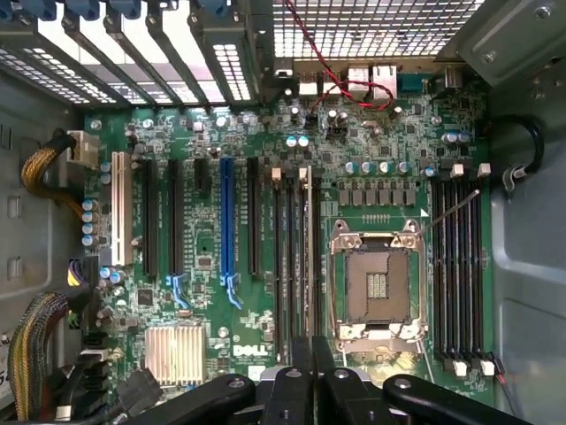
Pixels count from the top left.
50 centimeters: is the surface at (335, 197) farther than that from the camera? Nope
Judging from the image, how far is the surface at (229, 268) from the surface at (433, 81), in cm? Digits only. 21.4
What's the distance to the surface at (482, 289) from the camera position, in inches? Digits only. 10.6
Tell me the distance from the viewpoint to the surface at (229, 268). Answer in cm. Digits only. 26.6
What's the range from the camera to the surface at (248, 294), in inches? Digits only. 10.8
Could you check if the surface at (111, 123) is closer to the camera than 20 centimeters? Nope
